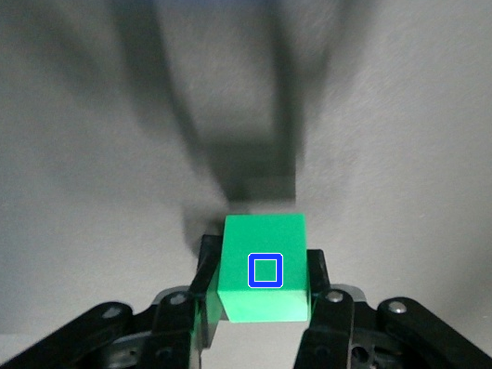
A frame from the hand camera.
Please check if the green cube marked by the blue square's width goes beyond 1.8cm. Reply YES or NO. YES.
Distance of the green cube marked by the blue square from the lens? Approximately 14.0cm.
